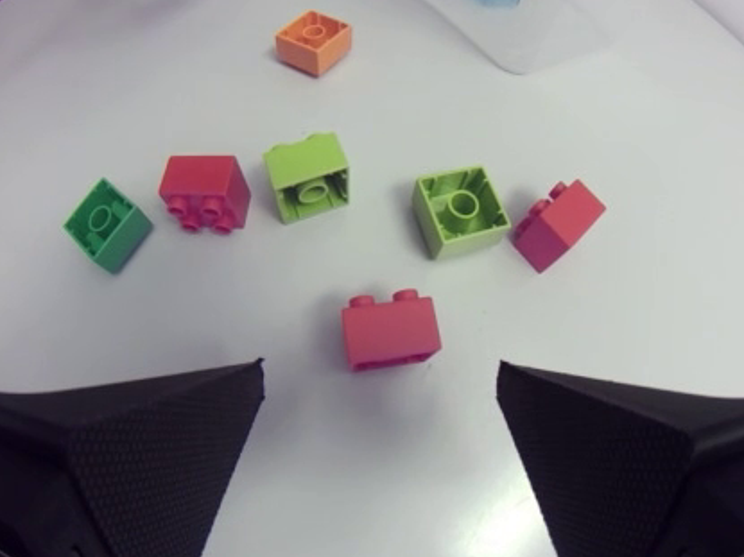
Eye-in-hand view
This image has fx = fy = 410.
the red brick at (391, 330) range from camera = 0.13 m.
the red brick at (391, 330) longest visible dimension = 0.03 m.
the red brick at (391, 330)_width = 0.02 m.
